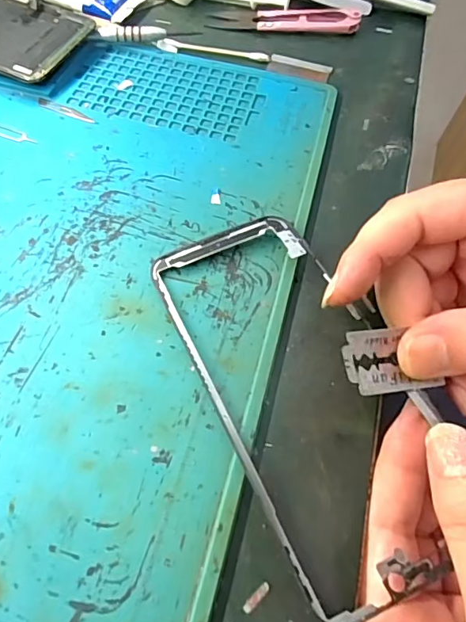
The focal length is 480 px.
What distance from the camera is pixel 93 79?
10.74 inches

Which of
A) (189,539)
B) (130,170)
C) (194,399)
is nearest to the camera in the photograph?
(189,539)

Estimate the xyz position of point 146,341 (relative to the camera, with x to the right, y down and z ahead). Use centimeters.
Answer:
(-3.6, 1.1, 19.6)

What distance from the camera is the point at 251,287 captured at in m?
0.214

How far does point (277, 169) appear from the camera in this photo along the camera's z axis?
25.1cm

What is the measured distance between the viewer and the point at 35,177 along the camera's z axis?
23.0 cm

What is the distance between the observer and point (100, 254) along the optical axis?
213mm

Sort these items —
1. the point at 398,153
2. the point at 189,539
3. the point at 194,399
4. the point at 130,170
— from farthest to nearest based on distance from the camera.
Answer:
the point at 398,153
the point at 130,170
the point at 194,399
the point at 189,539

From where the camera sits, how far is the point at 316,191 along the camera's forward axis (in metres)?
0.249

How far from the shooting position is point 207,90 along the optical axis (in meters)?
0.278

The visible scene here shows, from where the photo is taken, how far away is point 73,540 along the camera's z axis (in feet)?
0.523

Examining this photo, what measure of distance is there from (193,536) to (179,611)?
20 mm

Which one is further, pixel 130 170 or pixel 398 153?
pixel 398 153

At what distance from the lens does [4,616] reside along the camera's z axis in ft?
0.482

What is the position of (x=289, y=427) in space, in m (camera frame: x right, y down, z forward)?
(0.019, 0.041, 0.189)

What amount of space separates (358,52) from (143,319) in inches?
9.50

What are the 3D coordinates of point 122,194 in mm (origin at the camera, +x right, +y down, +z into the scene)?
(-57, -59, 232)

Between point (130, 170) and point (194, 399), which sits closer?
point (194, 399)

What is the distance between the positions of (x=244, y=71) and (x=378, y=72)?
8.6cm

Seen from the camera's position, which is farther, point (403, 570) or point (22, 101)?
point (22, 101)

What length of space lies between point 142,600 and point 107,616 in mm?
11

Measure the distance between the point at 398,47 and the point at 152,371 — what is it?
0.275 meters

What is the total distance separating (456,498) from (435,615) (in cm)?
3.7
